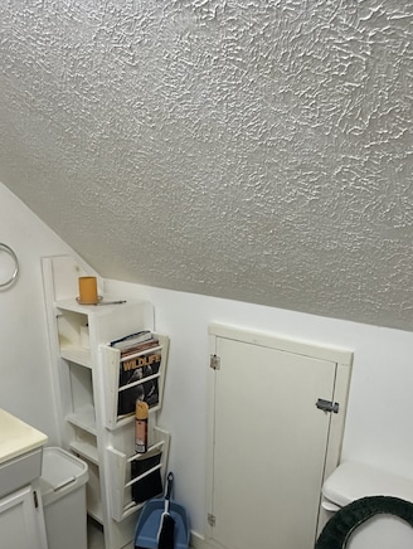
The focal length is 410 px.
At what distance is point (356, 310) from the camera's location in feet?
4.37

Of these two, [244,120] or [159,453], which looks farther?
[159,453]

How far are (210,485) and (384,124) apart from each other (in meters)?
1.56

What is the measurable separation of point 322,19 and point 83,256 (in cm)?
151

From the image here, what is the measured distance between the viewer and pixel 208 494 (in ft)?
5.78

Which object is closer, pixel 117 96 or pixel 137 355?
pixel 117 96

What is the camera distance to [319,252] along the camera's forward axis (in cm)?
118

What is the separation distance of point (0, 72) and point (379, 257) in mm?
1045

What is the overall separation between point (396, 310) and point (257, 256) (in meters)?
0.43

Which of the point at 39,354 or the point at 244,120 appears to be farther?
the point at 39,354

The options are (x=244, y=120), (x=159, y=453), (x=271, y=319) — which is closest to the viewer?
(x=244, y=120)

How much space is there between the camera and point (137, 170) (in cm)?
122

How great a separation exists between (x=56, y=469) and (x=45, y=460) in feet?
0.38

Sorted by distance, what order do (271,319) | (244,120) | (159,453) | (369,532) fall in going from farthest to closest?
(159,453), (271,319), (369,532), (244,120)

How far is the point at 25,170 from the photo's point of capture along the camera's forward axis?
5.03 feet

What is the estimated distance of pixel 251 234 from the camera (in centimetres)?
124

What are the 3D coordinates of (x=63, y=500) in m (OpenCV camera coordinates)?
(-0.62, 0.97, 1.57)

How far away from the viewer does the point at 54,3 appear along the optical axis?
2.94 ft

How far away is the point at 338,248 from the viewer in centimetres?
113

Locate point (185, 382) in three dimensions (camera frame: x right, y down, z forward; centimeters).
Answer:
(-10, 50, 183)

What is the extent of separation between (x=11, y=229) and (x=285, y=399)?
1.31m

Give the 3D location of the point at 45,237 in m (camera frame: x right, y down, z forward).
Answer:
(-0.73, -0.14, 1.88)

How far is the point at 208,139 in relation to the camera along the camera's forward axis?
1.00 m
